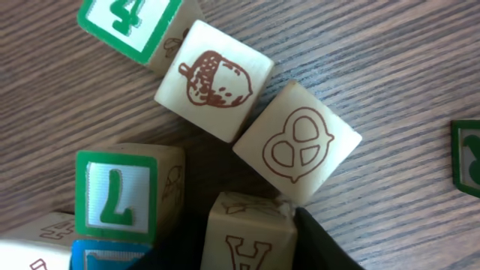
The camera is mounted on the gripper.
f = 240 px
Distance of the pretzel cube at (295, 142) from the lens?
The depth is 7.6 centimeters.
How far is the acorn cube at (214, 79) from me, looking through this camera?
That's 7.8 centimeters.
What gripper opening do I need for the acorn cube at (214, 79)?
It's about 2.9 centimeters across.
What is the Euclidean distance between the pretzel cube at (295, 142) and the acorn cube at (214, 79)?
3.3 centimeters or so.
